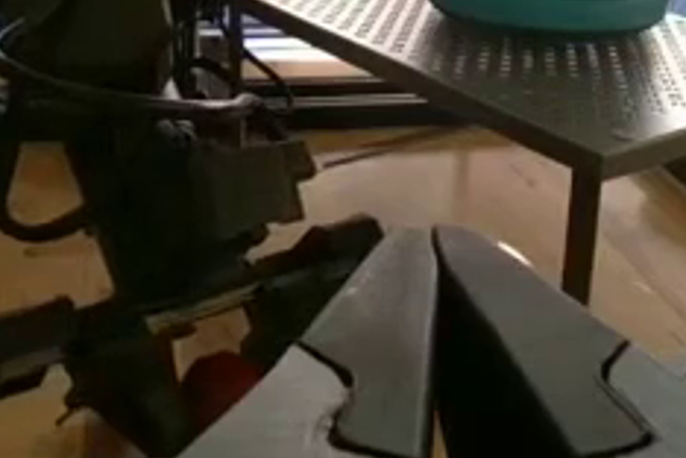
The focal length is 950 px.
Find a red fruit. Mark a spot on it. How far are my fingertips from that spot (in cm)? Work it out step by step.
Where the fingertips would meet: at (445, 256), depth ≈ 10.9 cm
Red fruit: at (221, 377), depth ≈ 37.8 cm
Ahead = object depth − fingertip depth = 37.8 − 10.9 = 26.9 cm
Right of the fingertips ≈ -6.3 cm
Down from the fingertips ≈ 9.4 cm
Straight-line distance = √(ahead² + right² + down²) = √(26.9² + (-6.3)² + 9.4²) = 29.2 cm
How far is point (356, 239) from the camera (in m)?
0.421
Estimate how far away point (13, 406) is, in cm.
42.3
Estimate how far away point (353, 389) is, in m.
0.067
